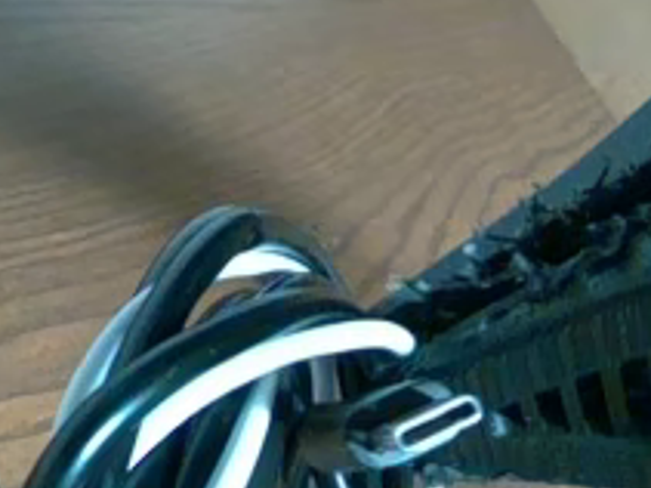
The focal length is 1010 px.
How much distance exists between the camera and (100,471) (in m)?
0.08

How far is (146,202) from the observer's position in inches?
17.90

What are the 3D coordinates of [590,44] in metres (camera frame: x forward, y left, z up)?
(0.937, -0.215, 0.166)

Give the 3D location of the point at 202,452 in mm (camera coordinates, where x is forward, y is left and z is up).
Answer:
(98, 12, -21)

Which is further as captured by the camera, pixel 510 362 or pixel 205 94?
pixel 205 94

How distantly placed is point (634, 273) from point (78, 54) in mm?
400

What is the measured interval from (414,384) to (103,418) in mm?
50

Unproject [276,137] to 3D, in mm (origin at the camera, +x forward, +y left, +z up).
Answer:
(556, 29, 57)

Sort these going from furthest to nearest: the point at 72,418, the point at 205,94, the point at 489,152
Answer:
the point at 489,152, the point at 205,94, the point at 72,418

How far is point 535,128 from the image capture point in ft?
2.65

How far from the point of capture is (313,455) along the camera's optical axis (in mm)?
121

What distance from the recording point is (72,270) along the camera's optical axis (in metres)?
0.40

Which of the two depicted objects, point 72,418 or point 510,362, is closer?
point 72,418

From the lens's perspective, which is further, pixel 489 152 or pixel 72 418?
pixel 489 152

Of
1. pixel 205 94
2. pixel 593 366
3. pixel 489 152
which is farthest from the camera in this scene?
pixel 489 152

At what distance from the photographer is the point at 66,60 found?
46.6 cm

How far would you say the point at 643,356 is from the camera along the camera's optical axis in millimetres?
119

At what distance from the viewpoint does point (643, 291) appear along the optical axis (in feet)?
0.38

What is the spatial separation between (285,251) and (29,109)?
13.35 inches

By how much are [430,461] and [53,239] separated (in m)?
0.29

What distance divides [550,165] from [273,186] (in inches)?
12.68

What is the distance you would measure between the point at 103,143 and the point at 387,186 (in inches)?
8.13

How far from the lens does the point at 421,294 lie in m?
0.13
